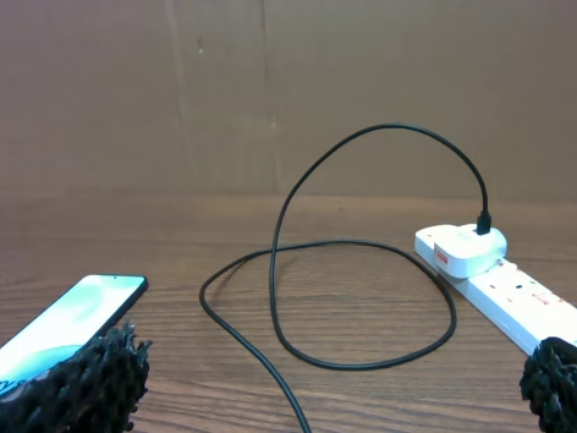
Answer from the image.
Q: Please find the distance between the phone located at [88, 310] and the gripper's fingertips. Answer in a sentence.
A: The gap between the jaw tips and the phone located at [88, 310] is about 38.2 cm.
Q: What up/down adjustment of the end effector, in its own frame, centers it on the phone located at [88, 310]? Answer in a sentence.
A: The up/down move of the end effector in its own frame that lines it up with the phone located at [88, 310] is 17.3 cm down.
